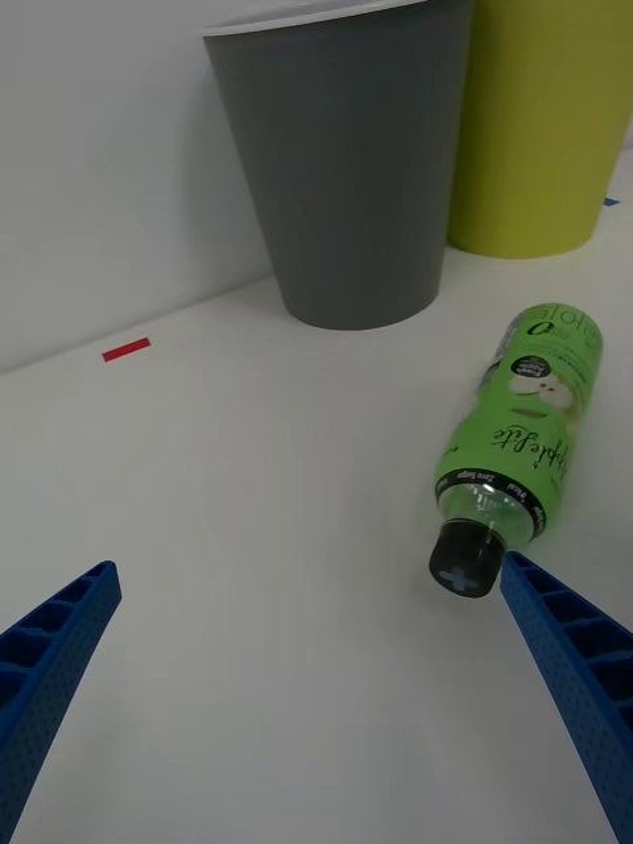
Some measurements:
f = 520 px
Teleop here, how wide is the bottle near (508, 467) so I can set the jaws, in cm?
For the bottle near (508, 467), the width is 5.7 cm.
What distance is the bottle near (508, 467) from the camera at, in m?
The bottle near (508, 467) appears at a camera distance of 0.244 m.
